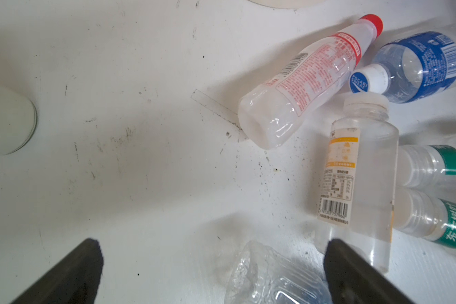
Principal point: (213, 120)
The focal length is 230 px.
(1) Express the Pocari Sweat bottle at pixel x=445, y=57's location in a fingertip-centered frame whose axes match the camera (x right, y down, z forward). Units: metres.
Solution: 0.222, -0.109, 0.124
